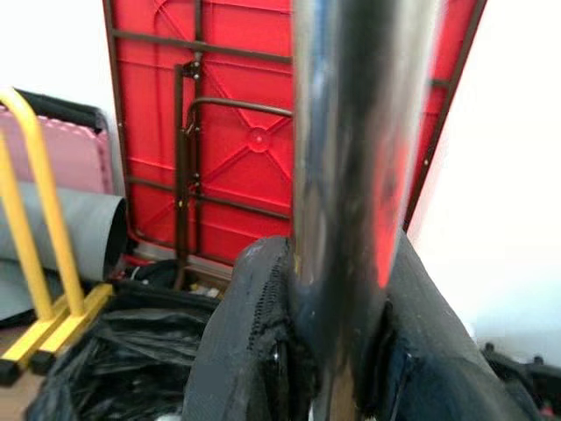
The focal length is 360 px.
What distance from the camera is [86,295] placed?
1214mm

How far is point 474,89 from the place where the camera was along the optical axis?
32.84 inches

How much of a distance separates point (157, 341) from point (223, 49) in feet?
2.34

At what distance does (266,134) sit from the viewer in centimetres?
95.1

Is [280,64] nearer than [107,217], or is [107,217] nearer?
[280,64]

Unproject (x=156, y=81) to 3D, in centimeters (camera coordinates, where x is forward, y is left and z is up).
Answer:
(98.0, 33.9, 34.2)

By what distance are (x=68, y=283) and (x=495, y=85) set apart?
1.25 m

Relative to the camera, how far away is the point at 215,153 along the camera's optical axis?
3.339 ft

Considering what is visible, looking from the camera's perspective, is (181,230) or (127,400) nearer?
(127,400)

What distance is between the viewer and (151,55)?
953 millimetres

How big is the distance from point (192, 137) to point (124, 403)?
26.60 inches

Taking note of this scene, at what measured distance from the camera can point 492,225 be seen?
959 mm

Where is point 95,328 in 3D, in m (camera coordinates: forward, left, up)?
(0.805, 0.416, -0.278)

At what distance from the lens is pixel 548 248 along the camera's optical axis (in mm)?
945

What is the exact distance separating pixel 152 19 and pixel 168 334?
30.71 inches

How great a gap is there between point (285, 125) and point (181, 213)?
15.93 inches

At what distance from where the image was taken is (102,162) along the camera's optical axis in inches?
45.75

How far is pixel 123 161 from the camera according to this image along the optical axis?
1.11 meters

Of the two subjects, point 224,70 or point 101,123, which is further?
point 101,123

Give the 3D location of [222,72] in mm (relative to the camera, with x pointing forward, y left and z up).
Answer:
(917, 148, 343)

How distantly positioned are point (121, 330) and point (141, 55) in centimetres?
70.6
